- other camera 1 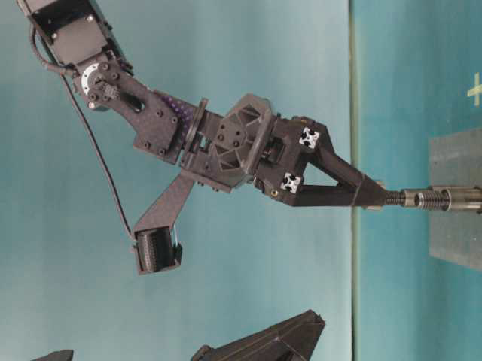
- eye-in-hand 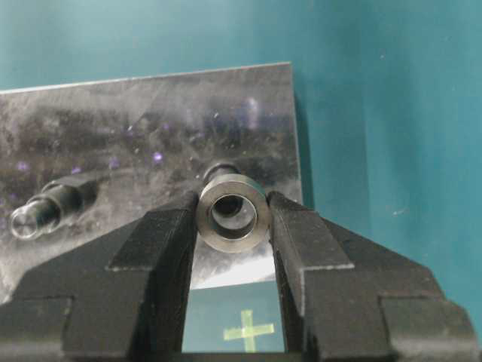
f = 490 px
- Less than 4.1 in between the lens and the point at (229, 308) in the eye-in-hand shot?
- No.
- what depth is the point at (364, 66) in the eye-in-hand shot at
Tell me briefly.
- Roughly 9.6 in from the viewpoint.
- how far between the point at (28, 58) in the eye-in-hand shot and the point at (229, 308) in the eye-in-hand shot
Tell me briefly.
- Somewhere around 6.3 in.
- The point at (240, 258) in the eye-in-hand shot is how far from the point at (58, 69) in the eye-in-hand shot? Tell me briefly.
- That's roughly 5.0 in.
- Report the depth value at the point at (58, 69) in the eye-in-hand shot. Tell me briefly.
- 9.3 in.
